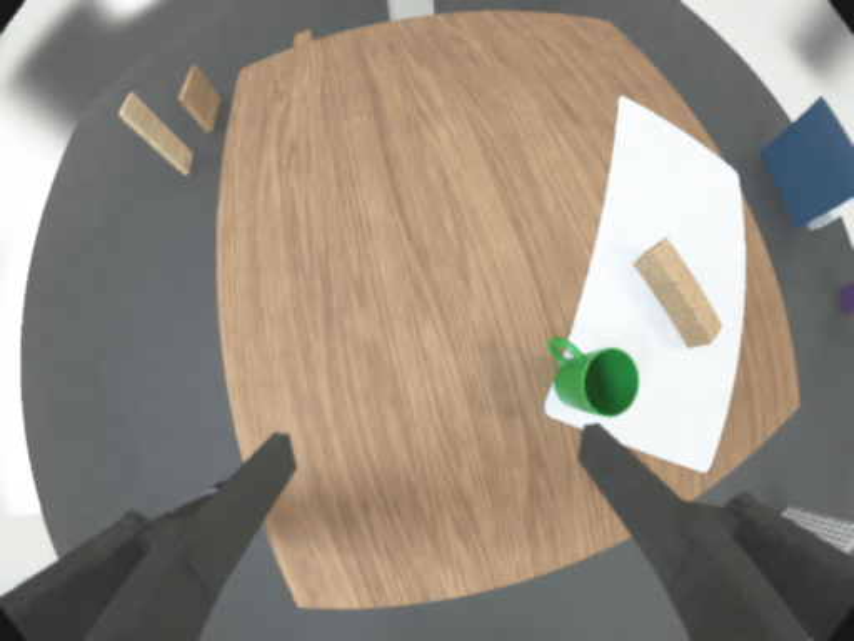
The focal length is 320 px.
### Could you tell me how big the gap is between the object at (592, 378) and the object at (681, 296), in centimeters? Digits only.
15

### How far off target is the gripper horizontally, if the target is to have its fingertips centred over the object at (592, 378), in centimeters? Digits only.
18

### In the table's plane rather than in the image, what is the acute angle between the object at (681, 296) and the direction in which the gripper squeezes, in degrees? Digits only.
55

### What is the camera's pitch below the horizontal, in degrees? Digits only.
79

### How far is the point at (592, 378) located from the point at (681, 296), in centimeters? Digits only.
17

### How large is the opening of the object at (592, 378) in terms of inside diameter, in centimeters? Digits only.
7

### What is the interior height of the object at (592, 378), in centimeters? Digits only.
9

